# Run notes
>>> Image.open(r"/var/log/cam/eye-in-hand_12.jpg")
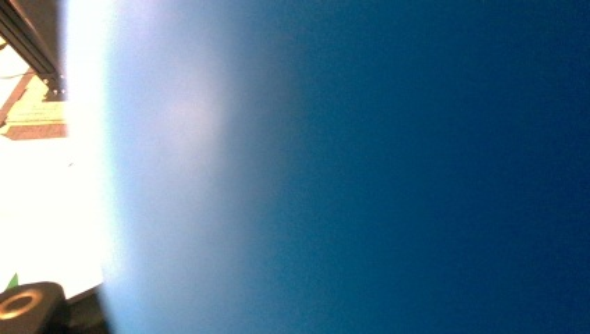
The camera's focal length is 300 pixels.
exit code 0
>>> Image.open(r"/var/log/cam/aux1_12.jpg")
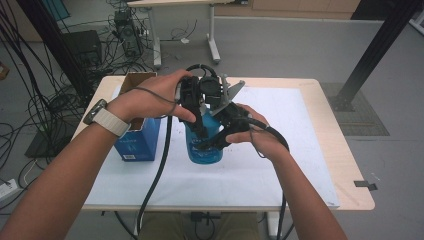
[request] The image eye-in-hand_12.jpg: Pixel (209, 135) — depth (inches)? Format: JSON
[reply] {"value_in": 1.8}
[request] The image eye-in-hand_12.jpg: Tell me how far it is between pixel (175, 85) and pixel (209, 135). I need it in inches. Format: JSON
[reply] {"value_in": 0.3}
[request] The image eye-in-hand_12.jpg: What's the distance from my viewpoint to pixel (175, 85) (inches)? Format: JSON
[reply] {"value_in": 1.8}
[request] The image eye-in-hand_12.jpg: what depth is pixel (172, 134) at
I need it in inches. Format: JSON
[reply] {"value_in": 1.8}
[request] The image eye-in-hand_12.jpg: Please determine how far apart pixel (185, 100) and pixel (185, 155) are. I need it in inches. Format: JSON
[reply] {"value_in": 0.3}
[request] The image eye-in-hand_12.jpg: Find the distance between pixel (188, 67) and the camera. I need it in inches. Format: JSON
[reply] {"value_in": 1.7}
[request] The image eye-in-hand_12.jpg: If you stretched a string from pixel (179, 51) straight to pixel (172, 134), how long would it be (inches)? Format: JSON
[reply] {"value_in": 0.5}
